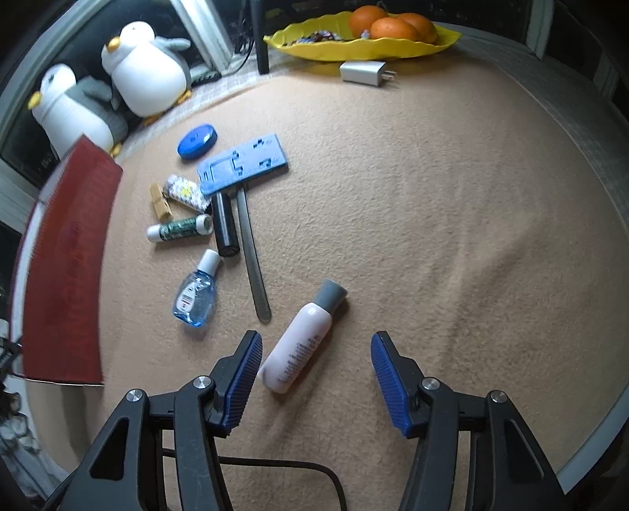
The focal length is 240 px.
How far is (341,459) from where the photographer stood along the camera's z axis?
119mm

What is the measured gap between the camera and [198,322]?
0.500ft

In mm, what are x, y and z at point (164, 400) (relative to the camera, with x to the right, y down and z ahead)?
(-53, 45, 65)

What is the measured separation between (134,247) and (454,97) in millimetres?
397

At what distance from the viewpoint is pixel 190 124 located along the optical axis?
10.05 inches

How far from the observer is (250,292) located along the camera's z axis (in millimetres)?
164

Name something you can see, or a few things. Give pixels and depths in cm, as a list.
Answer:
- pale pink bottle [303, 338]: 13.0 cm

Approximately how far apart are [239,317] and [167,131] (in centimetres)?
31.2

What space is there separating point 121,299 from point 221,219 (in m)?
0.145

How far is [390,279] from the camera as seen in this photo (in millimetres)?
150

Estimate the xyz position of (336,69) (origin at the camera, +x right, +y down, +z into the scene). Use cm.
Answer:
(2.8, -27.3, 24.0)

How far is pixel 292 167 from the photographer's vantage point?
0.191 metres

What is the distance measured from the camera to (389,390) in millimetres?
83

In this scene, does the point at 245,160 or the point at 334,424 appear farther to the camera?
the point at 245,160

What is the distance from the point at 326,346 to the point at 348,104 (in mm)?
232

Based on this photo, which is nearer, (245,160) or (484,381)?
(484,381)

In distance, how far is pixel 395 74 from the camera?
0.219m

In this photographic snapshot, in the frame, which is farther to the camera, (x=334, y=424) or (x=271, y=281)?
(x=271, y=281)
